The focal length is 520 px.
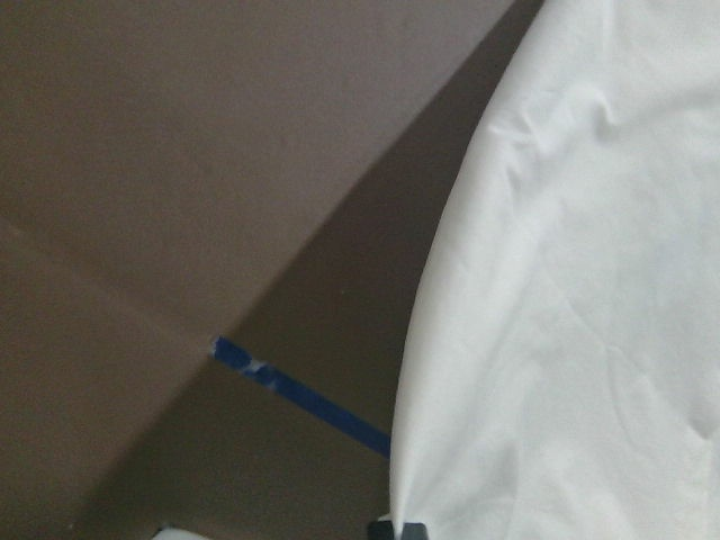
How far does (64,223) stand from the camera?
0.676ft

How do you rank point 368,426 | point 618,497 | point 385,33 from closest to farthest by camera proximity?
point 385,33
point 368,426
point 618,497

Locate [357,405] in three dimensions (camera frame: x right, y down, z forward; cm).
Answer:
(-0.2, 6.5, 25.6)

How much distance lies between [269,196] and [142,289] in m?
0.066

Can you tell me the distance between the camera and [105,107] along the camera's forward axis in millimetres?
205

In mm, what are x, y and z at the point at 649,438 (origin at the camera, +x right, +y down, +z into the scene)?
(172, 98, 311)

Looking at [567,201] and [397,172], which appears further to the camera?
[567,201]

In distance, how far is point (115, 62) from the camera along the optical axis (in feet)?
0.670

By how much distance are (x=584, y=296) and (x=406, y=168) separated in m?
0.121

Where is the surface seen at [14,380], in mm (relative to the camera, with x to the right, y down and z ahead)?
(-138, 43, 207)

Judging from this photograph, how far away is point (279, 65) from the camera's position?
224mm

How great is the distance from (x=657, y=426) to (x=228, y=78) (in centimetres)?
30.6

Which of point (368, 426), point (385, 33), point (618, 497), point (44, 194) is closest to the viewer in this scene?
point (44, 194)

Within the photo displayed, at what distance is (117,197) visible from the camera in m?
0.211

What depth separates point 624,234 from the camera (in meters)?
0.288

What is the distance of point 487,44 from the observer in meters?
0.252

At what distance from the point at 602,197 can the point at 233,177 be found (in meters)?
0.191

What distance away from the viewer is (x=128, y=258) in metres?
0.215

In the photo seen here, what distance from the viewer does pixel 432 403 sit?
0.605 ft

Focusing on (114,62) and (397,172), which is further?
(397,172)

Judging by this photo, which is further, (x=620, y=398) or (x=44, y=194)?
(x=620, y=398)

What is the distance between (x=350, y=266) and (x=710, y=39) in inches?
9.48

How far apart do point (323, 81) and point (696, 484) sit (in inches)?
13.09
